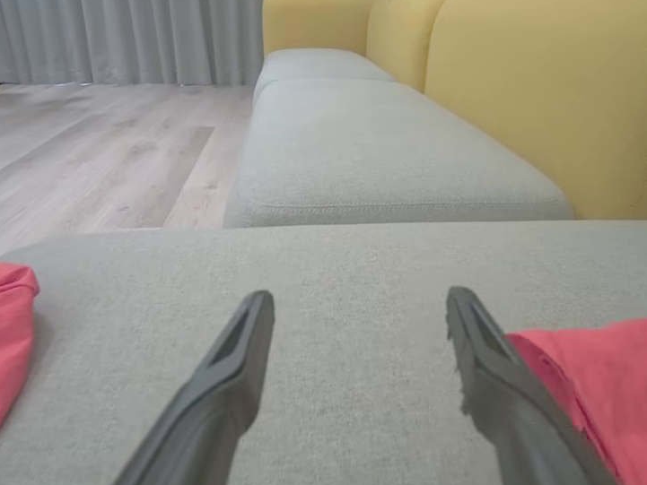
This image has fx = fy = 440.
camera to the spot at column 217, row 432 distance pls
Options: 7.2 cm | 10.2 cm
7.2 cm
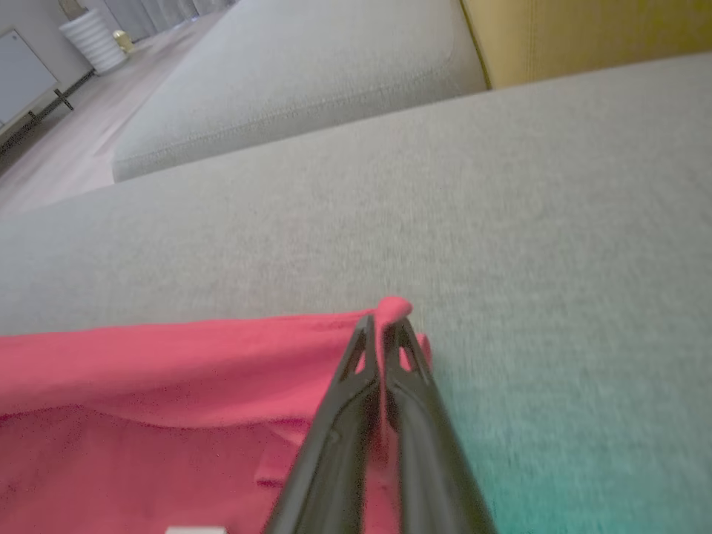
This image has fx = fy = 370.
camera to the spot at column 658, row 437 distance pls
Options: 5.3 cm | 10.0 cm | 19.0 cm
10.0 cm
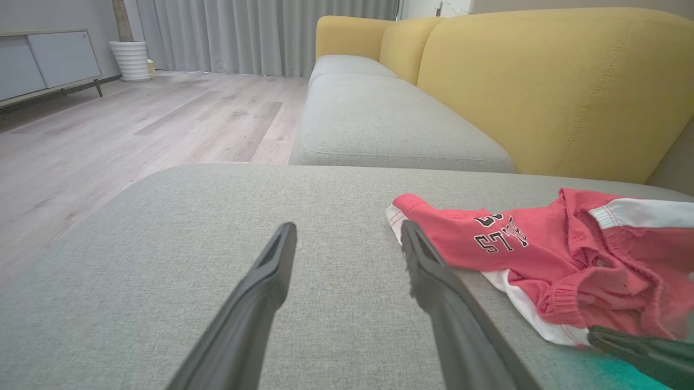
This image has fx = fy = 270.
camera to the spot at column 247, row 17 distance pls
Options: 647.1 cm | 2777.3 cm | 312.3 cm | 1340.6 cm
312.3 cm
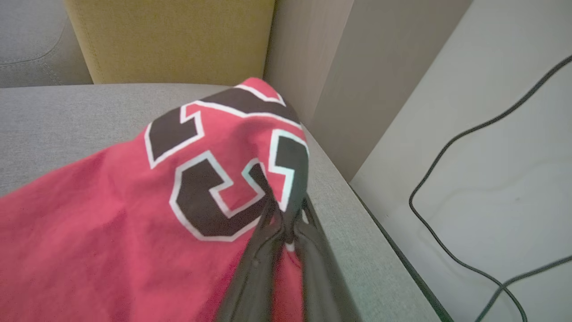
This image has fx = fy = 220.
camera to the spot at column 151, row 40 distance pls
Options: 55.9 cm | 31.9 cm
31.9 cm
